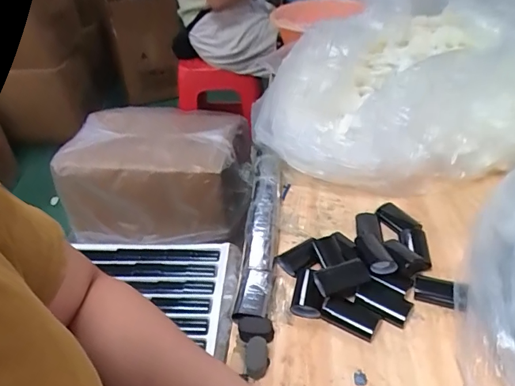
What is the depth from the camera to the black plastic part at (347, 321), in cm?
46.5
